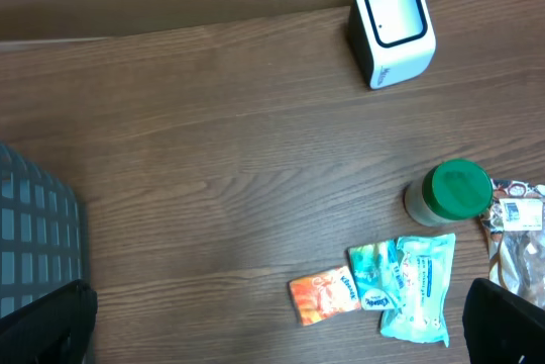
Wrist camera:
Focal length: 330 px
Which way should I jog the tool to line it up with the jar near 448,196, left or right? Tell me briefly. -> Measured against the claw, the jar near 448,196 lies right.
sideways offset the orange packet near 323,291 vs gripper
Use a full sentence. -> Lining my fingers up with the orange packet near 323,291 takes a sideways move of 6.3 cm to the right.
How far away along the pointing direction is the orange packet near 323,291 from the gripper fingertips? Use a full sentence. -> For the fingertips to be even with the orange packet near 323,291, the arm must advance 21.6 cm.
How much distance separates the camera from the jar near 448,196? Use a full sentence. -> The distance from the camera to the jar near 448,196 is 35.0 cm.
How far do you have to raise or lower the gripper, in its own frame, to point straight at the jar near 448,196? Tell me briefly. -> Go 9.5 cm down.
